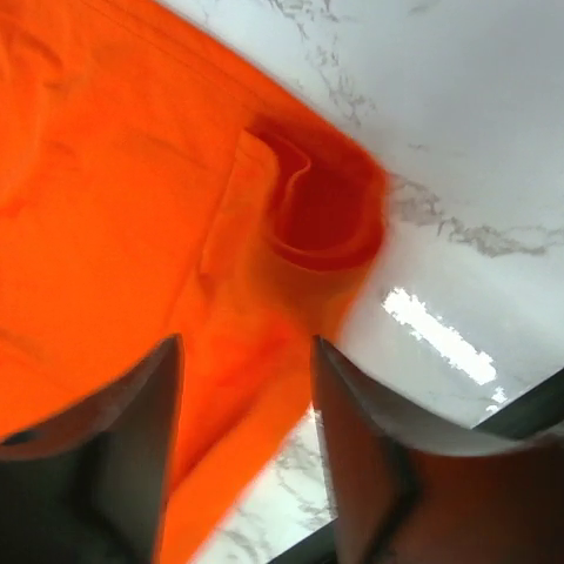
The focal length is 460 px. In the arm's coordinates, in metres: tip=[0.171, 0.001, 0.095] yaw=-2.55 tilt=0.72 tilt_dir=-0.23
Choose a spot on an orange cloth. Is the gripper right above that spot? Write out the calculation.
Orange cloth: pixel (153, 193)
Where the gripper would land: (332, 278)
Error right in the picture ≈ -0.109 m
Error up in the picture ≈ 0.029 m
Picture right, in the arm's axes = (cos(yaw), sin(yaw)) = (cos(-2.55), sin(-2.55)) = (-0.830, -0.558)
Picture up, in the arm's axes = (-sin(yaw), cos(yaw)) = (0.558, -0.830)
Move = error right · picture right + error up · picture up = -0.109 · (-0.830, -0.558) + 0.029 · (0.558, -0.830) = (0.107, 0.037) m
New position = tip + move = (0.171, 0.001) + (0.107, 0.037) = (0.278, 0.038) m
Distance to move = √(0.107² + 0.037²) = 0.113 m
Lined up (within 0.02 m)? 0.113 ≥ 0.02, so no
